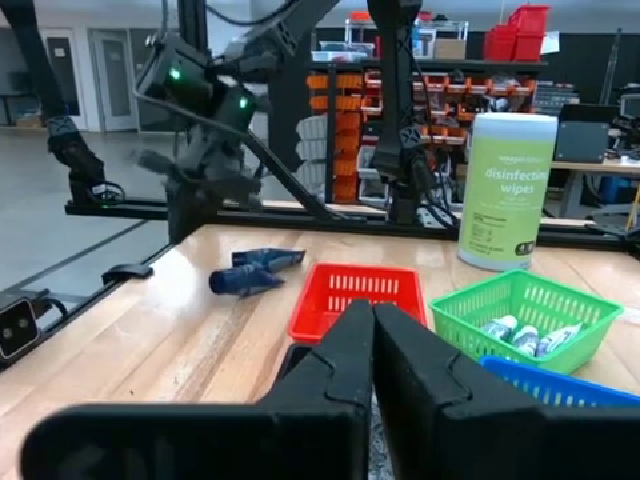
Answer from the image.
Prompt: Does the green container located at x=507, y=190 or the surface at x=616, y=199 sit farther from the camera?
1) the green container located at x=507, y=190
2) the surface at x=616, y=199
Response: 2

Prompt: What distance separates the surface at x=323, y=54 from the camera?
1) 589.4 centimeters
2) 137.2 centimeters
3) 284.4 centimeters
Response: 3

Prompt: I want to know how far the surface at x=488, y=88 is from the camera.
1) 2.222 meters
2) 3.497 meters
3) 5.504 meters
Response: 1

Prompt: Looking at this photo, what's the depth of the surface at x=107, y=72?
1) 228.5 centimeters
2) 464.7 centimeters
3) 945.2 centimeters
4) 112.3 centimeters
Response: 2

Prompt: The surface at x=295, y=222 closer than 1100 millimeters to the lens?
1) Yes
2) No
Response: 1

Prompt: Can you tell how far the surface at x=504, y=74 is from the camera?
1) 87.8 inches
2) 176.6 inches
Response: 1

